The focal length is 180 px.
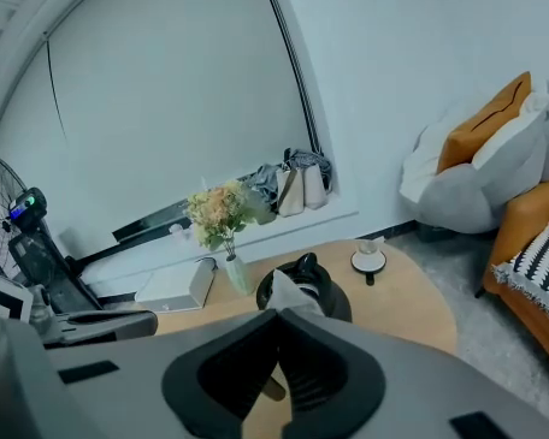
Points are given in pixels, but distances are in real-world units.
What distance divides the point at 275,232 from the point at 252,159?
0.472 meters

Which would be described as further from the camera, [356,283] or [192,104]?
[192,104]

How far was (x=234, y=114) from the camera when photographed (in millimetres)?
968

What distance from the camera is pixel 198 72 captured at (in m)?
0.842

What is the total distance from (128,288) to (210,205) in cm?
149.2

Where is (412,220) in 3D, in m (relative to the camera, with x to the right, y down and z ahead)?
(0.881, 0.000, 0.993)

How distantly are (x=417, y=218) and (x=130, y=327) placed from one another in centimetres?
89.9

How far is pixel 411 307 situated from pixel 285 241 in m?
0.779

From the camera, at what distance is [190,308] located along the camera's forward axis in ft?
1.565

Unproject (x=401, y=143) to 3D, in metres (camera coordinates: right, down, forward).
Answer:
(0.668, -0.412, 0.809)

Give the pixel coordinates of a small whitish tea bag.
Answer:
(284, 290)

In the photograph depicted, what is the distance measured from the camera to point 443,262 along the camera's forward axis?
2.372ft

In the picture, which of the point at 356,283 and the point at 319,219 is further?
the point at 319,219

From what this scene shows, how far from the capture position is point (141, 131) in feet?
3.069

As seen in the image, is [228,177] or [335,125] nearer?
[335,125]

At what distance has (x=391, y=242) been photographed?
3.270 ft

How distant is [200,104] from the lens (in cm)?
92.1

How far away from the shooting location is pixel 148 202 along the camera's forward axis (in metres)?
1.120
